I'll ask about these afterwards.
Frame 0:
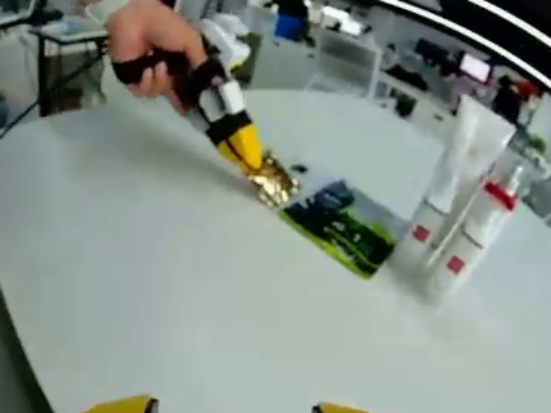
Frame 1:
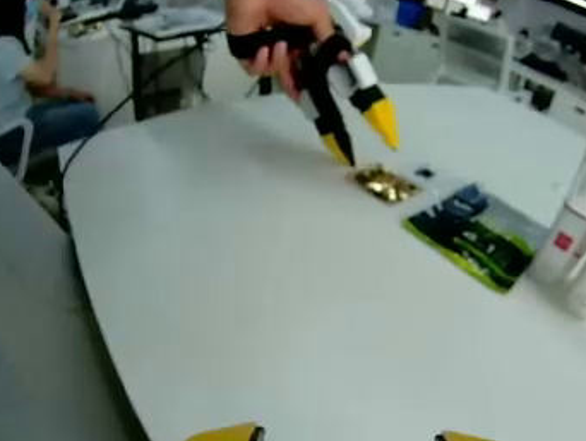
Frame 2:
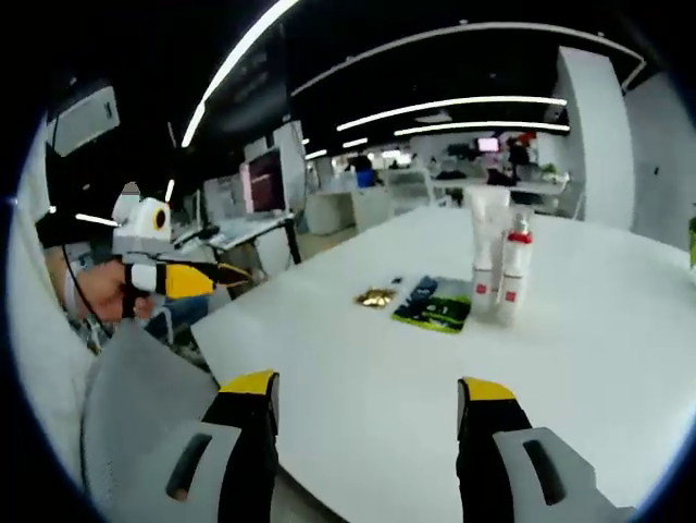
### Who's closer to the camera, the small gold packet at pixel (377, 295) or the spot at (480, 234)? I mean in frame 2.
The small gold packet at pixel (377, 295) and the spot at (480, 234) differ in depth, and the closer of them is the spot at (480, 234).

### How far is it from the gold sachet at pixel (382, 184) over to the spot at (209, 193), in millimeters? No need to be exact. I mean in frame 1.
Taking depth into account, the gold sachet at pixel (382, 184) and the spot at (209, 193) are 178 millimetres apart.

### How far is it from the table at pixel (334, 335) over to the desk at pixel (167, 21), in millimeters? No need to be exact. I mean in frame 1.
Measured point to point, the table at pixel (334, 335) and the desk at pixel (167, 21) are 648 millimetres apart.

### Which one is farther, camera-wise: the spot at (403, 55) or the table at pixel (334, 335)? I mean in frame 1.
Between the spot at (403, 55) and the table at pixel (334, 335), the greater distance from the camera belongs to the spot at (403, 55).

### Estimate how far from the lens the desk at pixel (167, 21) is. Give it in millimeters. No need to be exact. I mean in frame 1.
The z-distance from the camera to the desk at pixel (167, 21) is 590 millimetres.

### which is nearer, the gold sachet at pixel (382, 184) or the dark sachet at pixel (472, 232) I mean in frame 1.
In the comparison between the gold sachet at pixel (382, 184) and the dark sachet at pixel (472, 232), the closer to the camera is the dark sachet.

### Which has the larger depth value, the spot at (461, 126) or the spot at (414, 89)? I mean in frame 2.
Of the spot at (461, 126) and the spot at (414, 89), the more distant from the viewpoint is the spot at (461, 126).

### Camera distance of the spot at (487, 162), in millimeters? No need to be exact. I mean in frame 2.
The spot at (487, 162) lies at roughly 3902 millimetres from the camera.

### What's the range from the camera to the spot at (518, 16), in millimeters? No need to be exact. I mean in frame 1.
The range from the camera to the spot at (518, 16) is 3705 millimetres.

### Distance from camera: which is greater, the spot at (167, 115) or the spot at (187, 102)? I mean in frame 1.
Ranking the spot at (167, 115) and the spot at (187, 102) by depth, the farther comes out as the spot at (187, 102).

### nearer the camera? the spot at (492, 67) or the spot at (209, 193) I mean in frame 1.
Out of the spot at (492, 67) and the spot at (209, 193), closest to the camera is the spot at (209, 193).

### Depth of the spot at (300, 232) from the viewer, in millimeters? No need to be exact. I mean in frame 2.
Relative to the camera, the spot at (300, 232) sits at a depth of 3907 millimetres.

